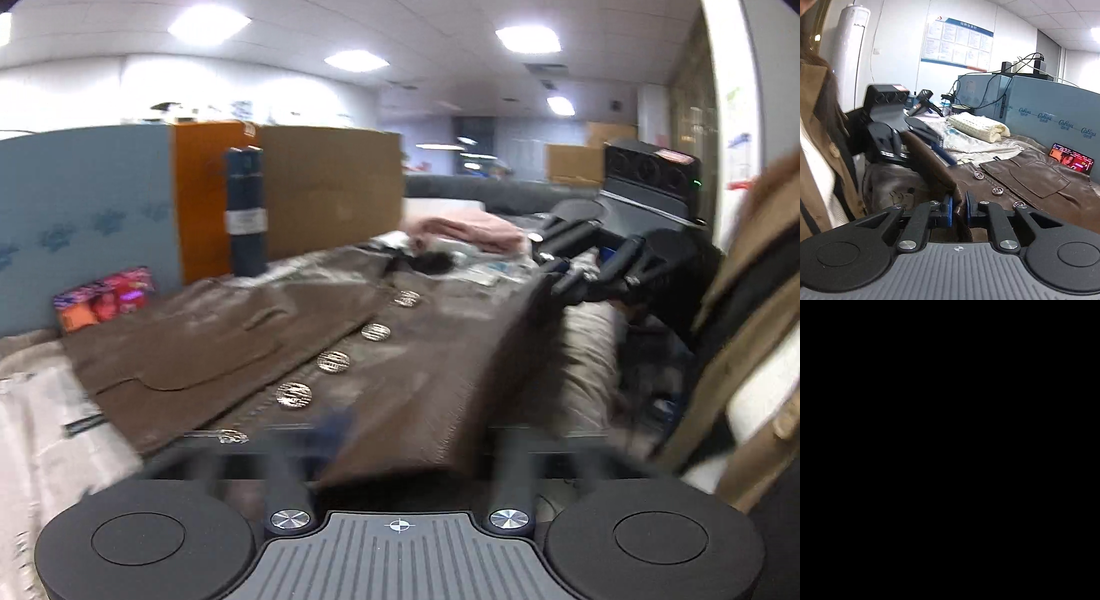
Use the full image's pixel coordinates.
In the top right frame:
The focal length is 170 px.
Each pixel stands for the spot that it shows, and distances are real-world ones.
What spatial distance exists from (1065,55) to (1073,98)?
4.240m

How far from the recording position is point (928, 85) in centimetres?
234.9

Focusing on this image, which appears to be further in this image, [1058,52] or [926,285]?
[1058,52]

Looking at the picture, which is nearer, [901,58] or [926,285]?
[926,285]

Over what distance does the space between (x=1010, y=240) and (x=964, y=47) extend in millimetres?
2795

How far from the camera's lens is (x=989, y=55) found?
253.4 cm

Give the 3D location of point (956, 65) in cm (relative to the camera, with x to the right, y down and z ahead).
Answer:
(9.3, -128.1, 240.2)

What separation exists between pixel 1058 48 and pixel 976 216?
15.600 ft

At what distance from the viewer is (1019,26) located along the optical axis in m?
2.503

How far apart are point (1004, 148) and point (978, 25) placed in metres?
2.678

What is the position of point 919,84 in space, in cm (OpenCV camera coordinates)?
(-43.1, -92.1, 229.2)

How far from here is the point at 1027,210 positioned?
84mm

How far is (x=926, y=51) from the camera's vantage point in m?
2.134

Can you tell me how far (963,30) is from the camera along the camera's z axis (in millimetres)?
2194

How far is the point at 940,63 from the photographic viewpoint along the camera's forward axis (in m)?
2.292

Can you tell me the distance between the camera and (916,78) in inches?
88.19

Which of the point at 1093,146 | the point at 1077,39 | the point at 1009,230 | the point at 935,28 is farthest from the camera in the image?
the point at 1077,39
